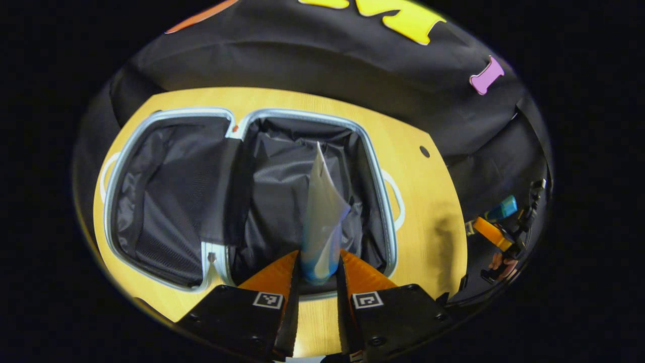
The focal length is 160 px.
Along the viewing direction, how far away is the yellow wooden table at (428,202)? Answer in cm. Round it. -> 36
Please report the distance between the lens and the spot at pixel (415,237). Answer in cm. Round it. -> 30
Give the depth of the suitcase at (242,196) relative to the camera. Answer in cm. Round it. -> 18
Need the camera-distance difference: the spot at pixel (297,67) minus the spot at pixel (289,302). Answer in cm. Round it. -> 22
Okay, how far behind the spot at pixel (227,83) does the spot at pixel (449,150) sit? Answer in cm. Round it. -> 30
Give me the direct distance from the spot at pixel (205,128) to the suitcase at (242,196). Answer in cm. Round it. -> 14
Estimate the camera's range to the spot at pixel (205,128). Answer in cm. Round it. -> 18
